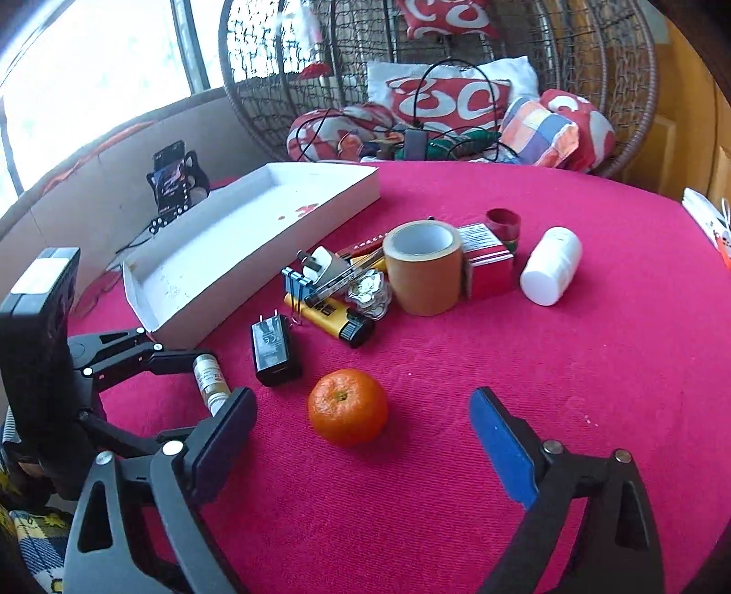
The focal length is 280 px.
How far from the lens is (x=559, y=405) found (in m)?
0.123

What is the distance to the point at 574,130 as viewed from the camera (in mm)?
275

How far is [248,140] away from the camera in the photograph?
2.389 ft

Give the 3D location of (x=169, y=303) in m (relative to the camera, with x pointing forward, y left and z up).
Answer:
(0.266, 0.219, 0.006)

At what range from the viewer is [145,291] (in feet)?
0.991

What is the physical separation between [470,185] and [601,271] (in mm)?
204

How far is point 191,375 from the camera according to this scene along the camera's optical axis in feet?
0.631

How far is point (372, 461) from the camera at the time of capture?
0.427 feet

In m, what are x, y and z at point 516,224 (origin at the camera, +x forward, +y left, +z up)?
(0.183, -0.116, 0.064)

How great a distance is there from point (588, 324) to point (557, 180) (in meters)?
0.277

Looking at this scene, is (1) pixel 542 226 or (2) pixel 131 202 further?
(2) pixel 131 202

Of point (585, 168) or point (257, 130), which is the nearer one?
point (585, 168)

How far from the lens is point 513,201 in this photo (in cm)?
28.0

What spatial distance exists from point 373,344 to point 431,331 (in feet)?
0.127

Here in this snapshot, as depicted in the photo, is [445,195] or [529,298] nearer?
[529,298]

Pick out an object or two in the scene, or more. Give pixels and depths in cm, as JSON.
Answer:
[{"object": "mandarin orange", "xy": [347, 406], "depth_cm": 12.5}]

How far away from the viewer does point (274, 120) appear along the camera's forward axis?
1.871ft

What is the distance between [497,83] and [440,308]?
838 mm
